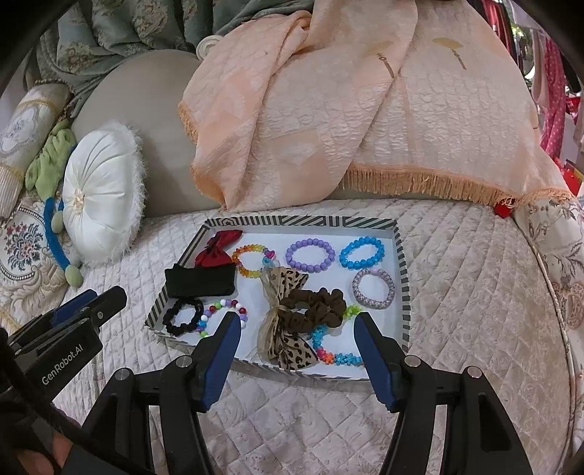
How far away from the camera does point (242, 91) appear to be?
0.312 metres

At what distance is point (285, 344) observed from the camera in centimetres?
23.9

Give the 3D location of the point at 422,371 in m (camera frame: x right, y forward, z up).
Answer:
(0.048, 0.066, -0.042)

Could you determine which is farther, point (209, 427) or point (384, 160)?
point (384, 160)

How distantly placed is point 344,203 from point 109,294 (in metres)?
0.398

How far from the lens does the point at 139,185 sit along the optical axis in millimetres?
406

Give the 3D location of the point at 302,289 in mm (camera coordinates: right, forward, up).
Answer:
(11, 276, -38)

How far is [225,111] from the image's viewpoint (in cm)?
33.0

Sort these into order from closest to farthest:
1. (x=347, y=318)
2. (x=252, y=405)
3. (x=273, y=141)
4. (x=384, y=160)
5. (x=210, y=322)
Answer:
(x=252, y=405), (x=347, y=318), (x=210, y=322), (x=384, y=160), (x=273, y=141)

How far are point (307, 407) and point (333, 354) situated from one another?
2.59 inches

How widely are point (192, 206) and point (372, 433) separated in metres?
0.604

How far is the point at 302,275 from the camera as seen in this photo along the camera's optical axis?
309 millimetres

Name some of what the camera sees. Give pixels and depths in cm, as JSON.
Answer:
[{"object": "scrunchie", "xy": [314, 311], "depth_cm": 24.9}, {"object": "tray", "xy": [303, 222], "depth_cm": 35.4}]

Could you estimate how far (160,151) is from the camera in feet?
1.456

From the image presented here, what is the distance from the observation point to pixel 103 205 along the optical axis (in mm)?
371

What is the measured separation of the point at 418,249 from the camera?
30.7cm

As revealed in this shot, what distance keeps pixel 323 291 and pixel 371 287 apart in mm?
70

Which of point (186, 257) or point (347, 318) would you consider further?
point (186, 257)
